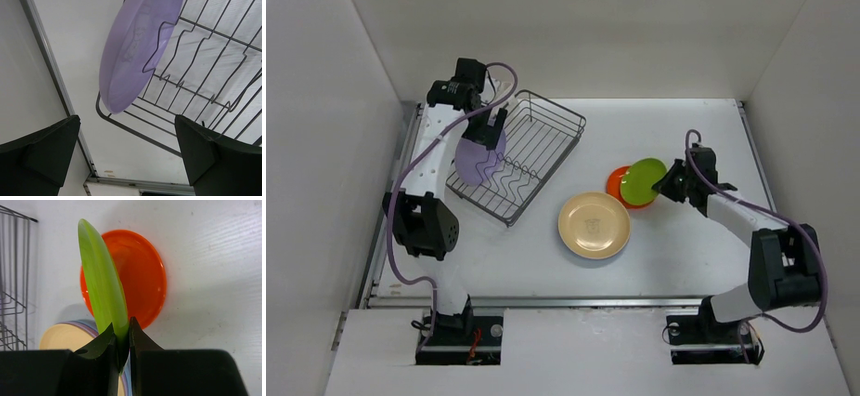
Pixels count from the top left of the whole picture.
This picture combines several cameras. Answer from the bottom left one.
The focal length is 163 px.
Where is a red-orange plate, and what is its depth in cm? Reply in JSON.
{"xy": [141, 277], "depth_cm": 22.2}
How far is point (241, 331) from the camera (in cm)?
17.8
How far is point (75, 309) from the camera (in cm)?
31.6
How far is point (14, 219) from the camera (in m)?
0.36
